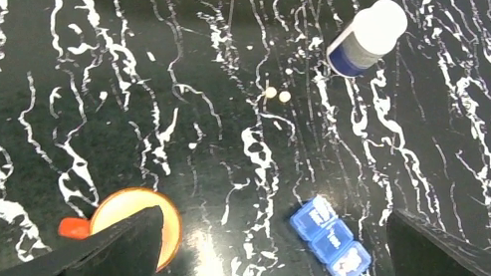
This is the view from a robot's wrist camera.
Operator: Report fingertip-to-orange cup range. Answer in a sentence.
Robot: The distance separating the orange cup from the fingertips is 171 mm.
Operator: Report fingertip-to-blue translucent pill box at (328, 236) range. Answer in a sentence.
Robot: The distance separating the blue translucent pill box from the fingertips is 230 mm.
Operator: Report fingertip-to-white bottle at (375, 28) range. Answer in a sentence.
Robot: The distance separating the white bottle at (375, 28) from the fingertips is 289 mm.
